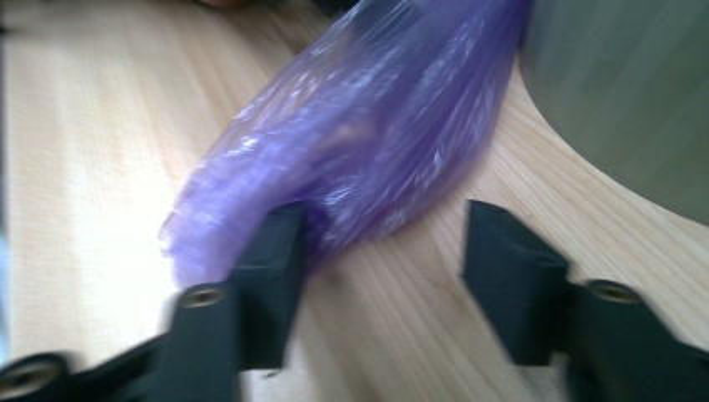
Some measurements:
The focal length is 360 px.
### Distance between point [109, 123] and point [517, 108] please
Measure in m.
Approx. 0.172 m.

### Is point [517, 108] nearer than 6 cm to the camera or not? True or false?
False.

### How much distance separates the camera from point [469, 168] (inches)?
Approx. 5.2 in.

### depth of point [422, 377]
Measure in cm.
Approx. 9.6 cm.

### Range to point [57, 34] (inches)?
Approx. 7.7 in.

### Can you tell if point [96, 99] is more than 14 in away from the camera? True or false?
False.

